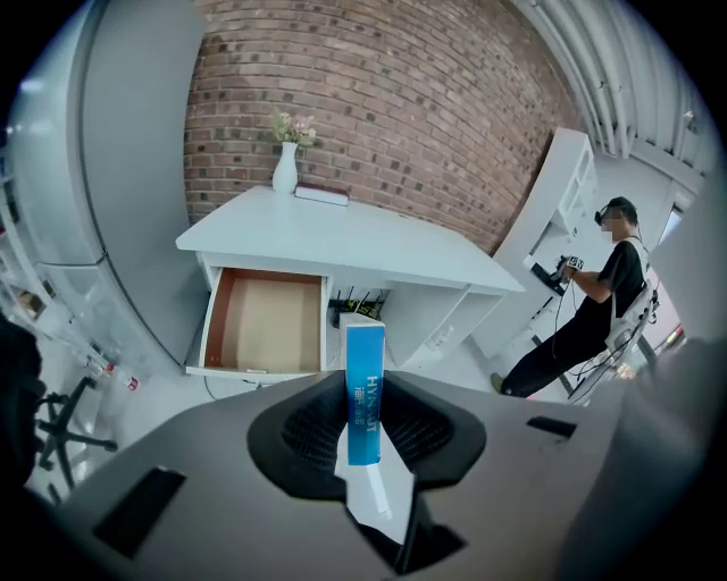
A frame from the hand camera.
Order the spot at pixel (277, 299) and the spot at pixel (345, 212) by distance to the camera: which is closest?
the spot at pixel (277, 299)
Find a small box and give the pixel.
(365, 375)
